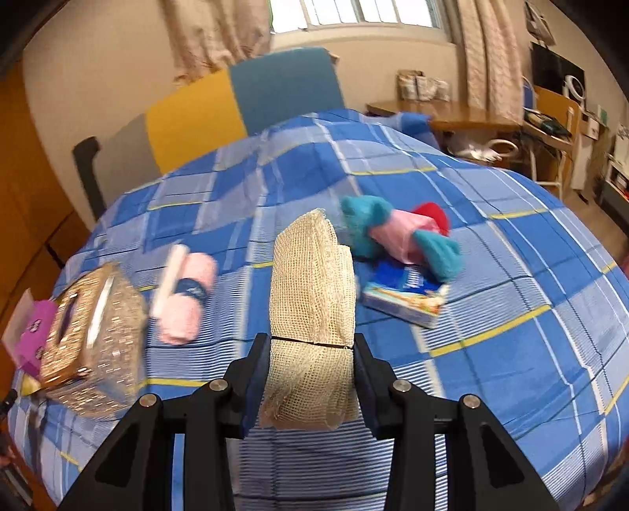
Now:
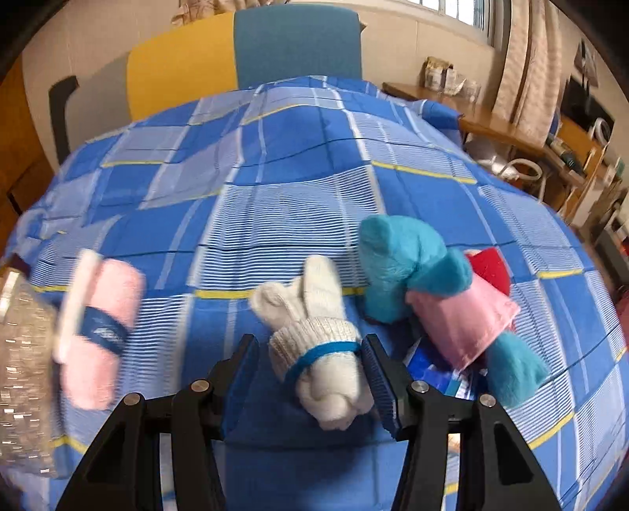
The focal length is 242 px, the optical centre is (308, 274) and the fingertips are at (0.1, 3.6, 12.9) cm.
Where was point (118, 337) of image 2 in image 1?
[204, 293]
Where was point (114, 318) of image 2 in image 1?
[199, 282]
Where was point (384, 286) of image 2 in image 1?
[357, 232]
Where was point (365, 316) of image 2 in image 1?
[356, 256]
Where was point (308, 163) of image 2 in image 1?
[310, 183]
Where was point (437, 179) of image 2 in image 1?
[403, 174]
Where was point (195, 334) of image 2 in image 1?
[255, 286]
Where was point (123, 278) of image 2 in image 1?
[204, 261]
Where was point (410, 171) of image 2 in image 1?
[381, 173]
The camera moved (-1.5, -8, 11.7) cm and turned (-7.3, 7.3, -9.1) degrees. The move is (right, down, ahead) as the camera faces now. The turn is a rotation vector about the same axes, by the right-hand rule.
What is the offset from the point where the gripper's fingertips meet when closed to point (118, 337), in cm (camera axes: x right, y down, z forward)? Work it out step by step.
In image 1: (204, 293)
Lens distortion: too large to triangulate
Depth ~ 14.0 cm
Right of the camera ~ -14.7 cm
Down from the camera ~ 4.8 cm
From the fingertips = (right, down, depth) - fingertips = (-14.7, 4.8, 14.0) - (0.1, 3.6, 12.9) = (-14.8, 1.2, 1.1) cm
Would closing now pinch that exact spot? no
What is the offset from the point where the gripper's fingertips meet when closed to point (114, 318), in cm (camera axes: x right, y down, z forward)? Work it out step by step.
In image 1: (199, 282)
Lens distortion: too large to triangulate
Depth ~ 13.8 cm
Right of the camera ~ -14.8 cm
Down from the camera ~ 3.3 cm
From the fingertips = (right, down, depth) - fingertips = (-14.8, 3.3, 13.8) - (0.1, 3.6, 12.9) = (-14.9, -0.3, 0.9) cm
Would closing now pinch that exact spot? no
